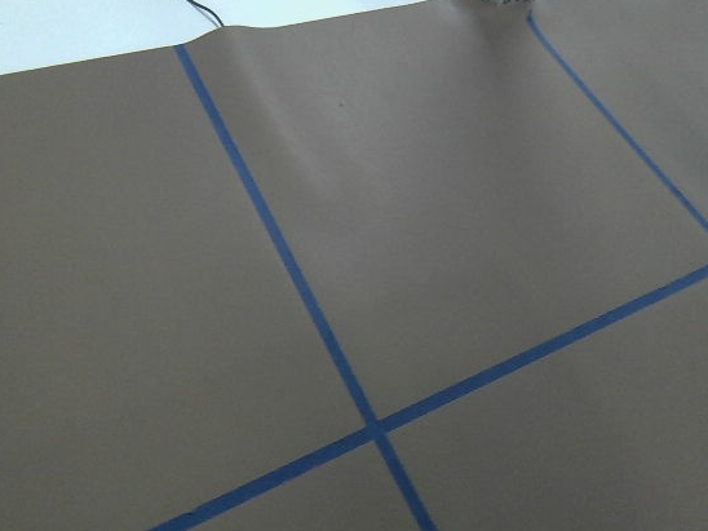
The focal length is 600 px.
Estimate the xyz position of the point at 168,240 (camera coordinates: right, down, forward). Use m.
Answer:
(-0.143, -0.019, 0.461)

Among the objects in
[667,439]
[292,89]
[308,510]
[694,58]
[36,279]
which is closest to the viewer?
[308,510]

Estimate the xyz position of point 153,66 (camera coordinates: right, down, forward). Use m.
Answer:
(-0.185, -0.183, 0.544)

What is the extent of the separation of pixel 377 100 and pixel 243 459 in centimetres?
35.7

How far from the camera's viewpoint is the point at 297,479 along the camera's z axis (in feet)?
1.295

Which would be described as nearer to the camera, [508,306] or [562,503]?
[562,503]

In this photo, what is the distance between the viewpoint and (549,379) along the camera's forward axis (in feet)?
1.546

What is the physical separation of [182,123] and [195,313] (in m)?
0.183

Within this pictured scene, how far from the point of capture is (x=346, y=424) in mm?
420

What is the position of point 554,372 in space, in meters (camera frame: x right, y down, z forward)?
(0.156, 0.084, 0.475)

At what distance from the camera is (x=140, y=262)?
0.447 metres

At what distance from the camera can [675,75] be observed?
705 mm

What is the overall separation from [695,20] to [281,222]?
2.097 ft

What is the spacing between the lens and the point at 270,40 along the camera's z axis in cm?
59.1

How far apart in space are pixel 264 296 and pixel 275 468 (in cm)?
12.6

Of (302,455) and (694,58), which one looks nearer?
(302,455)

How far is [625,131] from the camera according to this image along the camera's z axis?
63.8 centimetres

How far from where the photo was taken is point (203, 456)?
15.34 inches

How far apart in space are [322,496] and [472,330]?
174 mm

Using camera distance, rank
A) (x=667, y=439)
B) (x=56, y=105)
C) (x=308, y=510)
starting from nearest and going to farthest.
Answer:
(x=308, y=510), (x=667, y=439), (x=56, y=105)

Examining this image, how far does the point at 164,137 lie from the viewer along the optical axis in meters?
0.508

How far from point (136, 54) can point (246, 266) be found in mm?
243

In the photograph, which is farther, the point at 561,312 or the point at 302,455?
the point at 561,312
